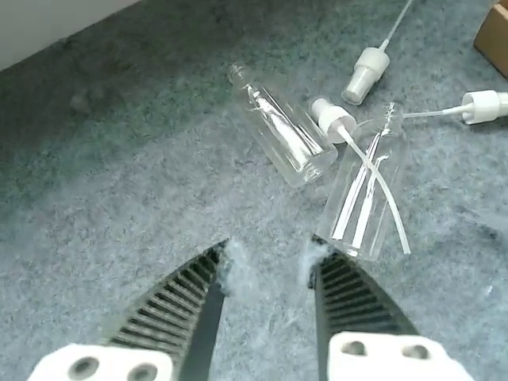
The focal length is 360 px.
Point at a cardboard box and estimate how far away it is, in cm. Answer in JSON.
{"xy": [490, 41], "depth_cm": 27.3}
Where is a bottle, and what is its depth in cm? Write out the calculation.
Pixel: (298, 148)
Endpoints: (254, 136), (297, 104)
Size in pixels = sqrt((297 - 254)^2 + (136 - 104)^2) = 54 px
True size ≈ 4.5 cm
Depth = focal length * true size / size in pixels = 360 * 4.5 / 54 = 30.0 cm
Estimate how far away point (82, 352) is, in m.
0.075
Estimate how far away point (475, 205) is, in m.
0.252
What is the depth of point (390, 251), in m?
0.253
